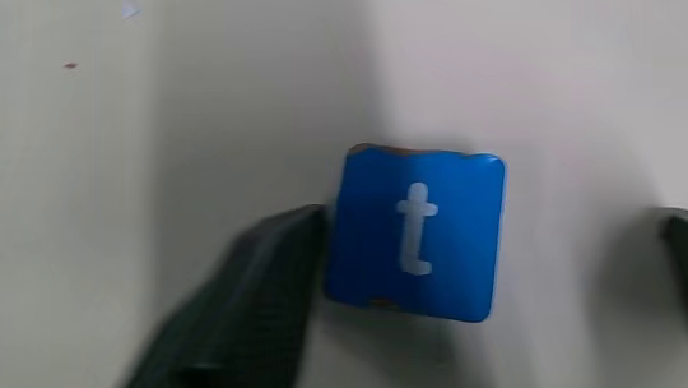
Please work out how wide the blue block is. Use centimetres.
3.0 centimetres
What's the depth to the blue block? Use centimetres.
9.1 centimetres
